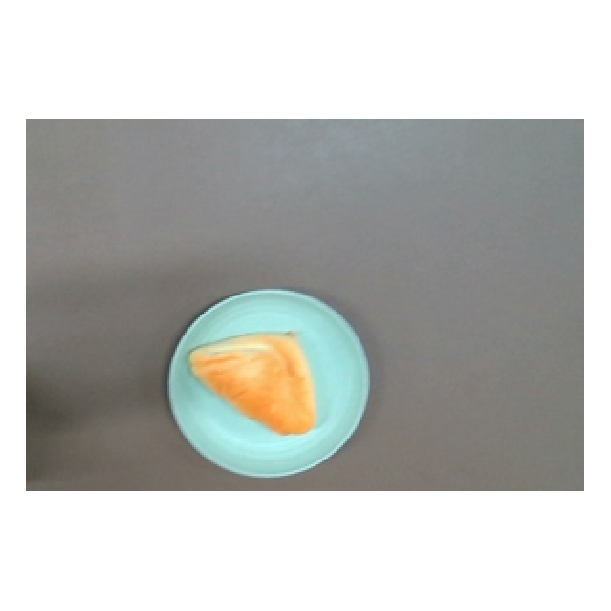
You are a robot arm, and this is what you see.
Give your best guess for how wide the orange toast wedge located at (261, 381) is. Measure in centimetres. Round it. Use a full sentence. Side to side, the width of the orange toast wedge located at (261, 381) is about 9 centimetres.
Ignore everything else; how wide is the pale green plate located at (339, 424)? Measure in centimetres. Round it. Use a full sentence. The pale green plate located at (339, 424) has a width of 20 centimetres.
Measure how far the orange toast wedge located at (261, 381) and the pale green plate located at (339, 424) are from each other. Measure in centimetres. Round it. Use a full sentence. Measured in 3D, the distance from the orange toast wedge located at (261, 381) to the pale green plate located at (339, 424) is 10 centimetres.
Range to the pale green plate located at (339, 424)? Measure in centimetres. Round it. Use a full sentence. From where the picture was taken, the pale green plate located at (339, 424) is about 60 centimetres away.
